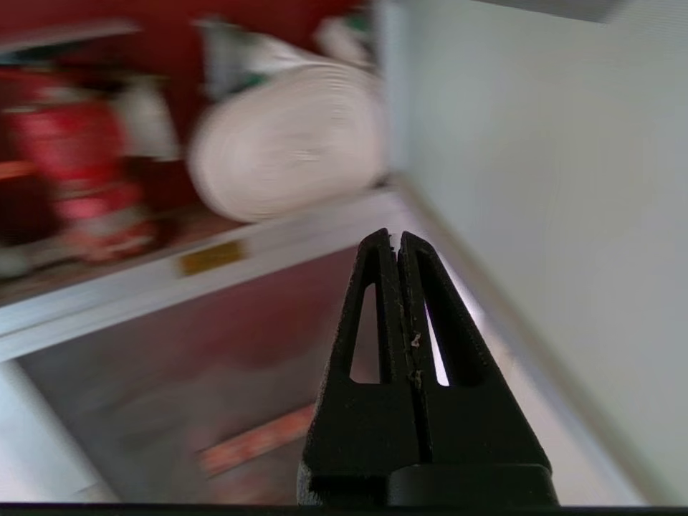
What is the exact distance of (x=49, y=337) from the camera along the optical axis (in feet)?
1.999

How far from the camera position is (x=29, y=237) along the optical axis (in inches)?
25.76

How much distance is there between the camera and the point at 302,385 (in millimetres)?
856

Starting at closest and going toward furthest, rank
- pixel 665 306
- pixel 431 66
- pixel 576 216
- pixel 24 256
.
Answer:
pixel 665 306
pixel 576 216
pixel 431 66
pixel 24 256

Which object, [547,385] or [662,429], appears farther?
[547,385]

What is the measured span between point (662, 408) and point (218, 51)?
57.7 cm

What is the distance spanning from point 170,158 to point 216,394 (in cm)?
39.4

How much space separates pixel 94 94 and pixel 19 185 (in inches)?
6.83

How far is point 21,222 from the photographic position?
2.125 ft

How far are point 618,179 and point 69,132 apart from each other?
0.558 meters

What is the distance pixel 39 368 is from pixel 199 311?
214mm

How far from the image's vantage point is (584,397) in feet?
1.234

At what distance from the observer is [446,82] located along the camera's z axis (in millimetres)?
497

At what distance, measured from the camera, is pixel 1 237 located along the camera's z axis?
620 millimetres

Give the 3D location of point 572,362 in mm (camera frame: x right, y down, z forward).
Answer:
(198, 91, 396)

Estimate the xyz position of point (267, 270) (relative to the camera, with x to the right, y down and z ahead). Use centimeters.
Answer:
(-11.1, 1.8, 69.2)

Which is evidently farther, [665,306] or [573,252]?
[573,252]

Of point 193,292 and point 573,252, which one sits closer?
point 573,252

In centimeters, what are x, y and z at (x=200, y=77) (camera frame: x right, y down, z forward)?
(-20.4, -25.9, 67.1)

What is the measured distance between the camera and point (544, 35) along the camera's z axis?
0.344 metres

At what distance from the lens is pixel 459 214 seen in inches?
20.97

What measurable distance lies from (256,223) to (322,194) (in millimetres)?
109

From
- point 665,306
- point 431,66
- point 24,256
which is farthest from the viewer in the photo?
point 24,256
